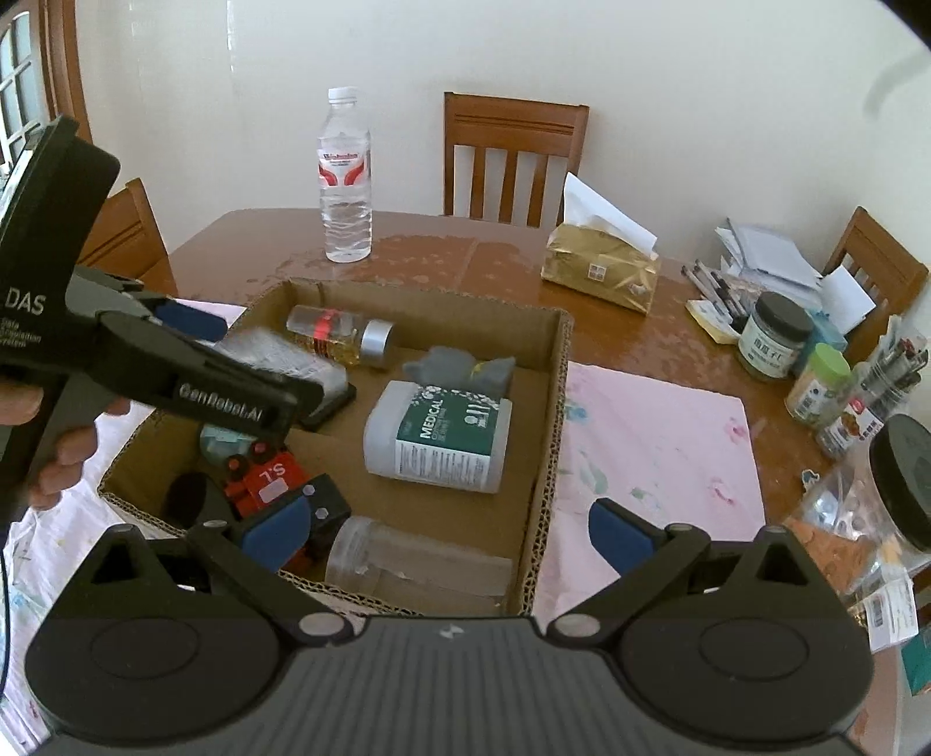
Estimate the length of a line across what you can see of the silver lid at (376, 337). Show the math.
Physical size ≈ 3.6 cm
Edges: (370, 364), (380, 320)
Size in pixels = sqrt((380 - 370)^2 + (364 - 320)^2) = 45 px
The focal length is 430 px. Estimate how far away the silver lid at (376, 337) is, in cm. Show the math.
Depth = focal length * physical size / size in pixels = 430 * 3.6 / 45 = 34.4 cm
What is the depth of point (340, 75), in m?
0.968
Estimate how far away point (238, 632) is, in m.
0.050
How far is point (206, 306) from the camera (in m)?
0.435
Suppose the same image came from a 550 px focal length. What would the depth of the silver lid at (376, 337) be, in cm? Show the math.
Depth = focal length * physical size / size in pixels = 550 * 3.6 / 45 = 44.0 cm
